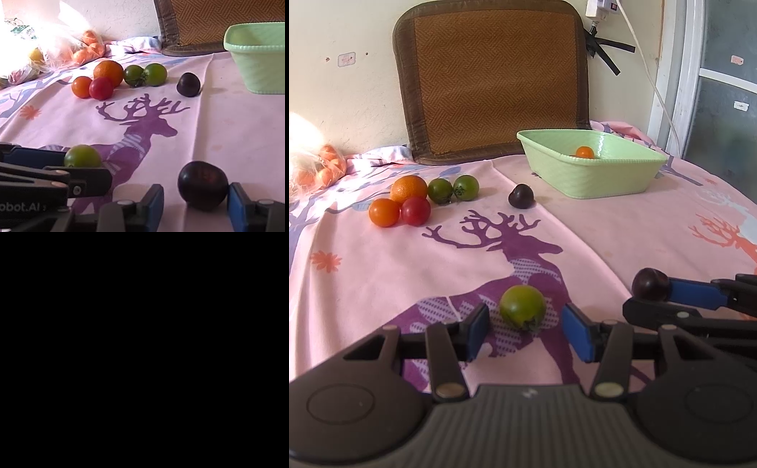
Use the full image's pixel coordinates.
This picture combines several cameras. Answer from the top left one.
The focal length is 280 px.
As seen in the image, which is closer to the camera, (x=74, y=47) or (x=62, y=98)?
(x=62, y=98)

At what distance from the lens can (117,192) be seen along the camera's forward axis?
186 mm

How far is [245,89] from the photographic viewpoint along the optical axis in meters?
0.284

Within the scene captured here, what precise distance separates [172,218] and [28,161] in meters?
0.107

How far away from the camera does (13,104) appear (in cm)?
41.4

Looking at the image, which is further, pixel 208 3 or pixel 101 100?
pixel 208 3

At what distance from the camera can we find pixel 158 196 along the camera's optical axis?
0.120 meters

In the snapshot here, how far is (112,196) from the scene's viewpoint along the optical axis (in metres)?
0.183

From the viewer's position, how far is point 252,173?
16.9 centimetres

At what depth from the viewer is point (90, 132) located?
267 millimetres

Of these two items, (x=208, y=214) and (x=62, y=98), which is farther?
(x=62, y=98)

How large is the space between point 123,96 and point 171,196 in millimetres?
188

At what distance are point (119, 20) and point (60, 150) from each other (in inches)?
16.67

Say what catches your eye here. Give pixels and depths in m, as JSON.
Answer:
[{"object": "dark purple plum", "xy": [202, 190], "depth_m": 0.132}]

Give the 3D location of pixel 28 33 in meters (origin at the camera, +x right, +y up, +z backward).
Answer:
(-0.261, 0.183, -0.580)

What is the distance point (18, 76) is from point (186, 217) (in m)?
0.486

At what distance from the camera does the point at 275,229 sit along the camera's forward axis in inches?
2.73

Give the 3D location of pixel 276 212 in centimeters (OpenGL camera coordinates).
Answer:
(4.2, -3.1, -7.9)
